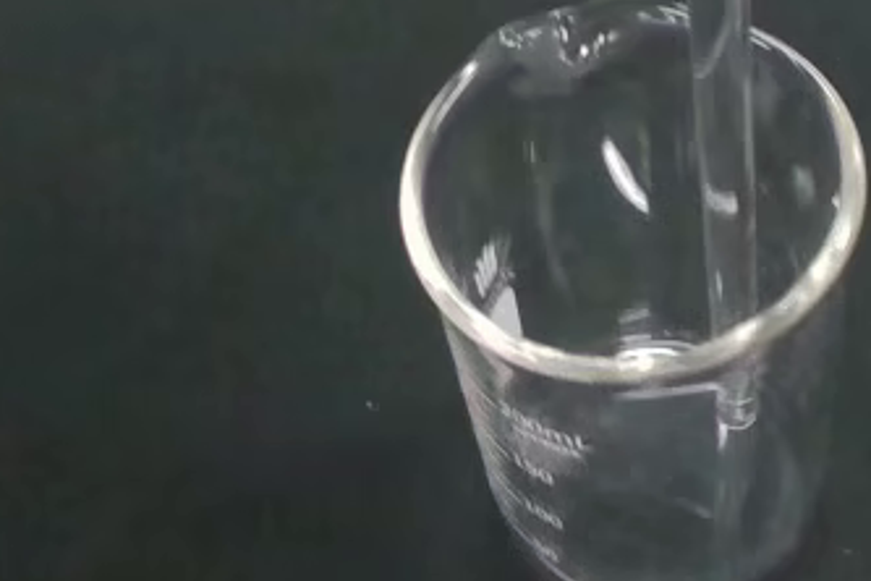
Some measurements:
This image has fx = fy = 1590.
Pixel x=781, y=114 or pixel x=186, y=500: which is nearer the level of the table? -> pixel x=186, y=500
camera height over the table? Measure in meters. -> 0.282
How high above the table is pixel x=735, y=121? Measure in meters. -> 0.080
